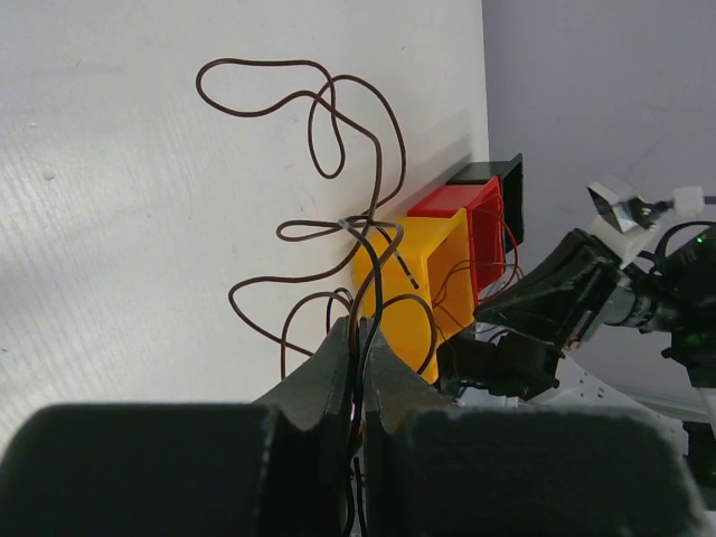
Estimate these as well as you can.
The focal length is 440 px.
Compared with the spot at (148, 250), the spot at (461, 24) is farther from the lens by 35.5 cm.
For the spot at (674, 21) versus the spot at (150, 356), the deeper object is the spot at (674, 21).
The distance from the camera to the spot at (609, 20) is 64.2 cm.
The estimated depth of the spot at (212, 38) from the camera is 27.4 cm.
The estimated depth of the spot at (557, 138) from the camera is 74.5 cm.
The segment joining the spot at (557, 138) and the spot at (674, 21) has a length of 20.8 cm.
